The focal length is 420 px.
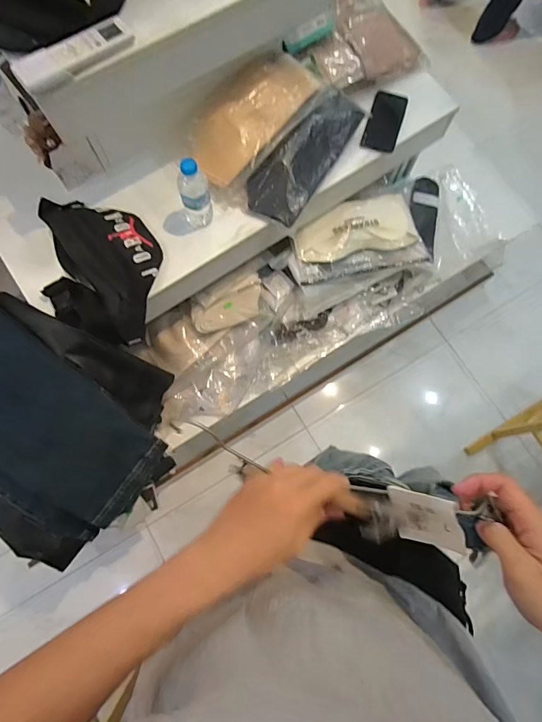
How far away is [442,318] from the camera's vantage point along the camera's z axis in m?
1.469

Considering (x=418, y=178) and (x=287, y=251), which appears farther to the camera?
(x=418, y=178)

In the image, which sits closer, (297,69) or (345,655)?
(345,655)

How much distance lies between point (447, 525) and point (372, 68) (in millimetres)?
999

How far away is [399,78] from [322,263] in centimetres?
46.9

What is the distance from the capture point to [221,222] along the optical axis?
91.5cm

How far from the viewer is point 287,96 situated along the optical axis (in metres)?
0.881

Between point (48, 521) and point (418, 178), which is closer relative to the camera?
point (48, 521)

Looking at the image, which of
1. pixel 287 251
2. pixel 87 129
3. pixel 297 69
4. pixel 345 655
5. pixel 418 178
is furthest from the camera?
pixel 418 178

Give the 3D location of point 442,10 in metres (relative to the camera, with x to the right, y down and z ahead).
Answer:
(0.739, -1.509, 1.795)

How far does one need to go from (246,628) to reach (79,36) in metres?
0.811

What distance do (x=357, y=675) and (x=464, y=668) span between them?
0.206m

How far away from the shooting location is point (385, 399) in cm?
144.8

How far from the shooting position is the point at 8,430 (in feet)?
2.585

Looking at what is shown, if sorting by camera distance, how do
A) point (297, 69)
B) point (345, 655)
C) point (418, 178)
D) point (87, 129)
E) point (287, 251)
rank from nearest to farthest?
point (345, 655) < point (87, 129) < point (297, 69) < point (287, 251) < point (418, 178)

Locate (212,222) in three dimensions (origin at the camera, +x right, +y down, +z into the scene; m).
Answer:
(-0.128, -0.305, 0.917)

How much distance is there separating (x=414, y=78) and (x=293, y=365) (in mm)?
755

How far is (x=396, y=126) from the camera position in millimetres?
969

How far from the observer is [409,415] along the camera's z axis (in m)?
1.444

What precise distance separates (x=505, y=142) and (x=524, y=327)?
738mm

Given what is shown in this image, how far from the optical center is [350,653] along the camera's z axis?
1.026ft

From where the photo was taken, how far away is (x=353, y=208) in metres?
1.072

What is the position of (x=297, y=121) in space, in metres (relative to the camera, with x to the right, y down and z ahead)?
(0.056, -0.512, 0.891)
